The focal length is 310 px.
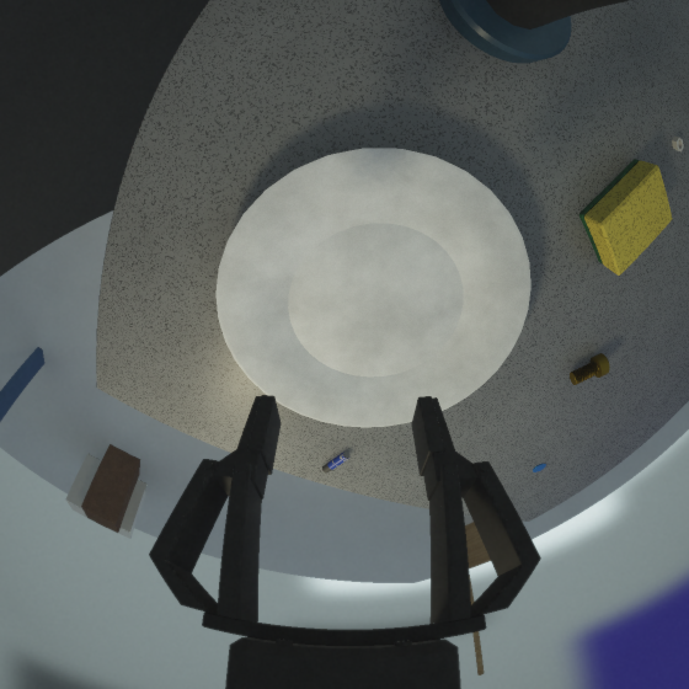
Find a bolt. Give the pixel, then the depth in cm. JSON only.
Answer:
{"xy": [591, 369], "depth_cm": 25.4}

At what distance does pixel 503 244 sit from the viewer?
0.180 meters

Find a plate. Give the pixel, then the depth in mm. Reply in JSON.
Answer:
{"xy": [373, 287], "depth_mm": 216}

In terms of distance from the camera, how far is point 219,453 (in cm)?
152.2

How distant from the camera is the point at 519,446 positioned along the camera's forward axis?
0.359 metres

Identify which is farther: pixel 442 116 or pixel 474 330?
pixel 474 330

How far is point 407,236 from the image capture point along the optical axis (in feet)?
0.634

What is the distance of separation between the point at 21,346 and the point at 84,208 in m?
1.514

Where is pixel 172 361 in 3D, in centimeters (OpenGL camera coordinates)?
(-16.4, -1.6, -26.2)

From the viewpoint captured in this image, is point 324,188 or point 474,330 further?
point 474,330

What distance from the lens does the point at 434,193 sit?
6.52 inches

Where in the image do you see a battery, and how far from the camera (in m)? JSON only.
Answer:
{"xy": [336, 461], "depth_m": 0.344}

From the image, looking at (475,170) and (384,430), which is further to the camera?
(384,430)

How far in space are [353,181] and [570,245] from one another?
182 millimetres

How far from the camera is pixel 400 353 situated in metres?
0.253

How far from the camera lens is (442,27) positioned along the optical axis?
108 mm

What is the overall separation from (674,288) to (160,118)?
1.721 feet

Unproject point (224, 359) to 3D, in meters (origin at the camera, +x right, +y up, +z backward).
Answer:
(-0.108, -0.014, -0.261)

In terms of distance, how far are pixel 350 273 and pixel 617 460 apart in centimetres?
70.9

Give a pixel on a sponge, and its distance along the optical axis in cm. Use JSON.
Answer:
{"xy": [628, 215], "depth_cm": 14.5}

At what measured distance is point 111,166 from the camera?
0.433 metres
